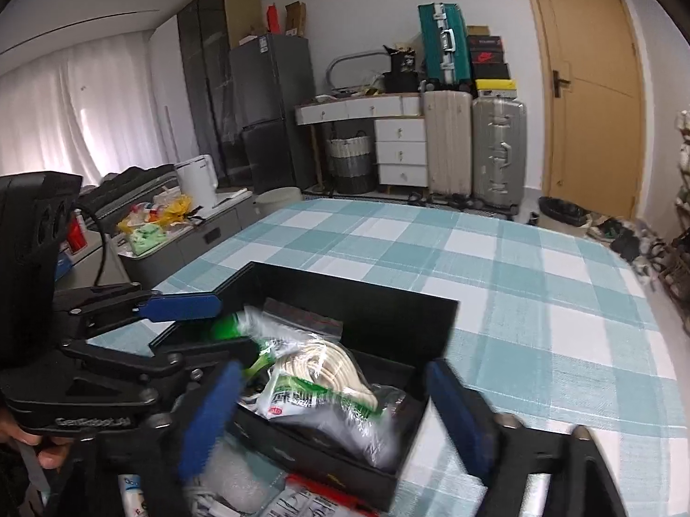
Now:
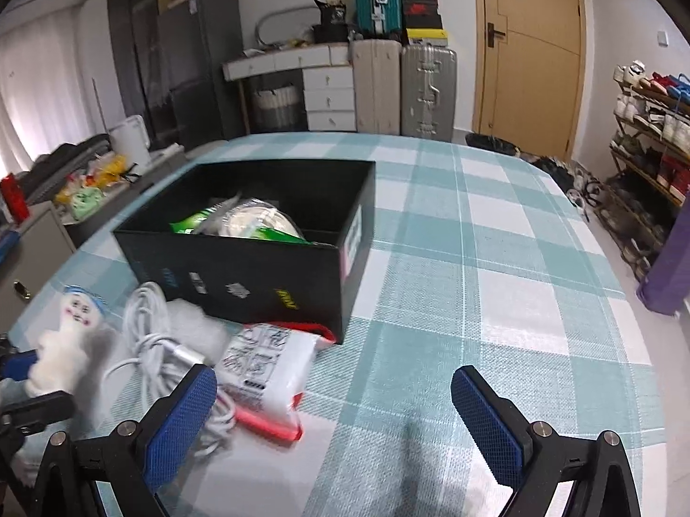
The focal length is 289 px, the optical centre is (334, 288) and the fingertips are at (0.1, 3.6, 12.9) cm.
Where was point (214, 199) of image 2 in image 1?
[271, 300]
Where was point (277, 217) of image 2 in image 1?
[337, 358]
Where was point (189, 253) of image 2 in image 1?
[233, 410]
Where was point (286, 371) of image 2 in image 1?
out of view
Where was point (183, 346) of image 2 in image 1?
[220, 503]
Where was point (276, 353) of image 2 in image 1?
out of view
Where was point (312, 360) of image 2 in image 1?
out of view
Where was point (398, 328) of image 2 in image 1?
[452, 499]
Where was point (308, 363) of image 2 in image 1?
out of view
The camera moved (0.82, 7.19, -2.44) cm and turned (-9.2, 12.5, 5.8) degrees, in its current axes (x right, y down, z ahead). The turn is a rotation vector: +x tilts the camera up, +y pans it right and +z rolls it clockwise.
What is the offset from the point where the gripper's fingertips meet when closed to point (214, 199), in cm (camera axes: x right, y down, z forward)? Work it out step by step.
Same point in image 1: (271, 300)
Lens distortion: too large to triangulate
Estimated depth ≈ 26.5 cm
Right of the camera ≈ -12.2 cm
Down from the camera ≈ -9.1 cm
Offset = (right, down, depth) − fingertips = (-12.2, -9.1, 26.5) − (0.1, 3.6, 12.9) = (-12.3, -12.7, 13.6) cm
Would the fingertips close on that exact spot? no
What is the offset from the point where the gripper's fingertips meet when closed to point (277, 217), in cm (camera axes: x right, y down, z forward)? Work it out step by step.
Same point in image 1: (337, 358)
Lens distortion: small
Corrected for the turn = (337, 358) rotated by (9.2, -12.5, -5.8) degrees = (279, 314)
Shift in y = 314 − 217 = 97 px
Pixels from centre = 314 − 288 = 26 px
Depth = (focal length × move down − pixels from centre × move ahead) / shift = (289 × 7.19 − 26 × (-2.44)) / 97 = (2077.91 − (-63.44)) / 97 = 2141.35 / 97 = 22.1 cm
Right of the camera ≈ -4.5 cm
Down from the camera ≈ -5.6 cm
Offset = (right, down, depth) − fingertips = (-4.5, -5.6, 22.1) − (0.1, 3.6, 12.9) = (-4.6, -9.2, 9.2) cm
Would the fingertips close on that exact spot? no
